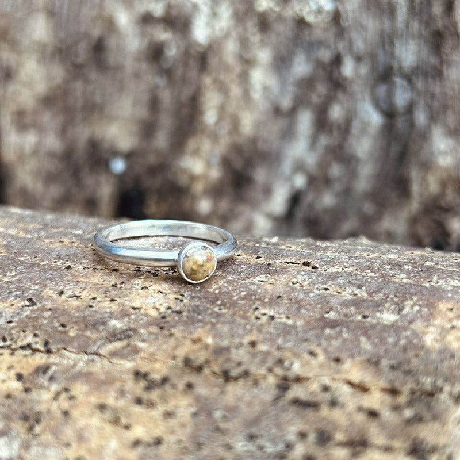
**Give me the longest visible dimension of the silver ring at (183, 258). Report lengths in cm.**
2.0 cm.

